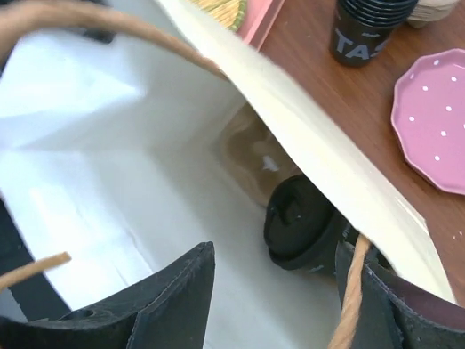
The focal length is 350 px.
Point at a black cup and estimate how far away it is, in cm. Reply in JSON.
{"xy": [356, 41], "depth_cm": 39.4}
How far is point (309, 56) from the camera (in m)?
0.454
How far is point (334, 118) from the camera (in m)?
0.437
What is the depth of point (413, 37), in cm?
47.1
